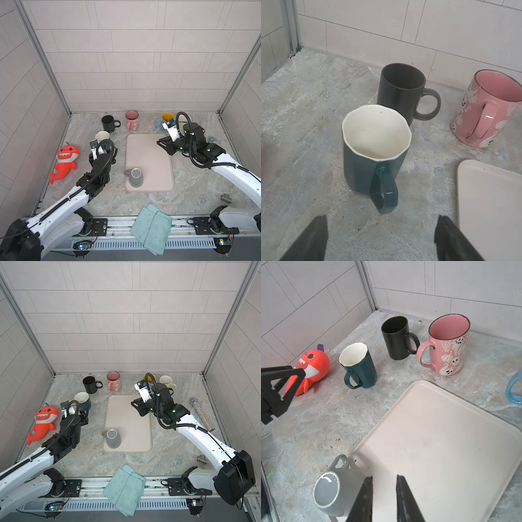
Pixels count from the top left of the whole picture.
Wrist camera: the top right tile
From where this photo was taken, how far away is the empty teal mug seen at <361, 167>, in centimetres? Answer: Maybe 23.5 centimetres.
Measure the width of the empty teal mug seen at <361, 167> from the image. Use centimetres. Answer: That'd be about 7.0 centimetres.
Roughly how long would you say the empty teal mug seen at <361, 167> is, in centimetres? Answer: around 11.4 centimetres
